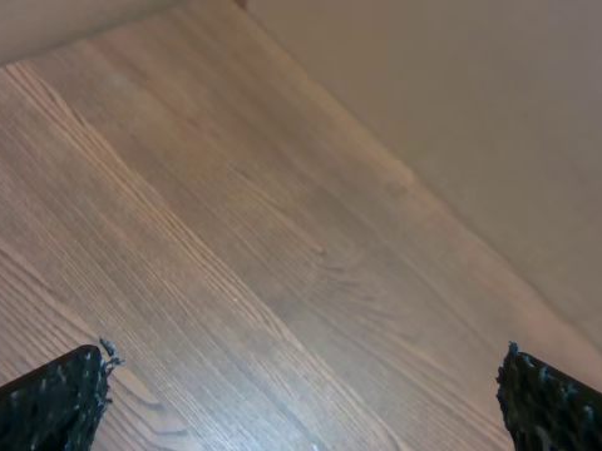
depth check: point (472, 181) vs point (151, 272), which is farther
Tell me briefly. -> Point (472, 181).
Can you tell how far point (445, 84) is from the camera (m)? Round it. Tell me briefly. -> 0.61 m.
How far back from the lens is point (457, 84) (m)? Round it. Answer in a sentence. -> That's 0.60 m.
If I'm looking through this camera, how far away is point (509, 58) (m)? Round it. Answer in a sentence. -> Point (509, 58) sits about 0.53 m away.
